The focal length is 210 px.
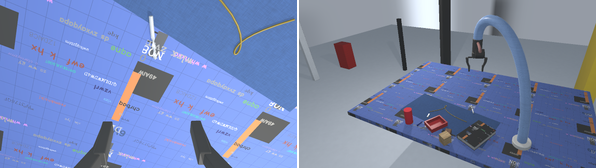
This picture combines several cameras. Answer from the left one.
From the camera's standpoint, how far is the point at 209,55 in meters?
0.432

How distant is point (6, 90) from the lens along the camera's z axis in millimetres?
478

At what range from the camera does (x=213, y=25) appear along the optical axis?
40.1cm

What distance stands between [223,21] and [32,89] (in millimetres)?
428

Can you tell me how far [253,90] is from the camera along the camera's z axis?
47.5 cm

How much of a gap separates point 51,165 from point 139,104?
335 millimetres

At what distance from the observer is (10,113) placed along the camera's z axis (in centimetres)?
51.1

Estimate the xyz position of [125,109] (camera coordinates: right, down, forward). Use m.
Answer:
(-0.054, 0.061, 0.504)

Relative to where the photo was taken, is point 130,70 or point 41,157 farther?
point 41,157

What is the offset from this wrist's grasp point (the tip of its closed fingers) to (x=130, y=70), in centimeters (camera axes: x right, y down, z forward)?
(-4.1, -6.3, 27.3)

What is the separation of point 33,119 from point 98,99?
175 millimetres

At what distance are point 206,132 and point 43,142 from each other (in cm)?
42.3

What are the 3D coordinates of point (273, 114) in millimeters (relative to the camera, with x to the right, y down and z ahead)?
(297, 72, 508)

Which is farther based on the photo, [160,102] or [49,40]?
[160,102]

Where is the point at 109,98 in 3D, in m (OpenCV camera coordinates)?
(-0.089, 0.034, 0.488)

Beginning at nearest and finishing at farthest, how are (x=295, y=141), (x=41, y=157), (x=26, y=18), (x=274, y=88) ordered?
(x=26, y=18) < (x=274, y=88) < (x=295, y=141) < (x=41, y=157)

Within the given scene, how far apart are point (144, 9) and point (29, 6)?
0.681 ft

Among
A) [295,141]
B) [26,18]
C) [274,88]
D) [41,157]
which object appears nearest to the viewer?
[26,18]

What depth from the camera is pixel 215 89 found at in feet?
1.552

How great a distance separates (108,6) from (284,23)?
0.326 m

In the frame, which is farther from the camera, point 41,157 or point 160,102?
point 41,157

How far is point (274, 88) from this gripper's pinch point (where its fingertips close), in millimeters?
404

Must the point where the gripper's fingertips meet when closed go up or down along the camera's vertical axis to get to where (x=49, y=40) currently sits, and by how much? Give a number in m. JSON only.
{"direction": "up", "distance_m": 0.121}

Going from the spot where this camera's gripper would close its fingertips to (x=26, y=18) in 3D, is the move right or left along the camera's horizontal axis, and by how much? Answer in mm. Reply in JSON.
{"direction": "left", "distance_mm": 228}

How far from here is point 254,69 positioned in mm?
447

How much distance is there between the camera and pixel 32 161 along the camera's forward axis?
60.1 centimetres

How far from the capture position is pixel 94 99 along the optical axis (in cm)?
49.0
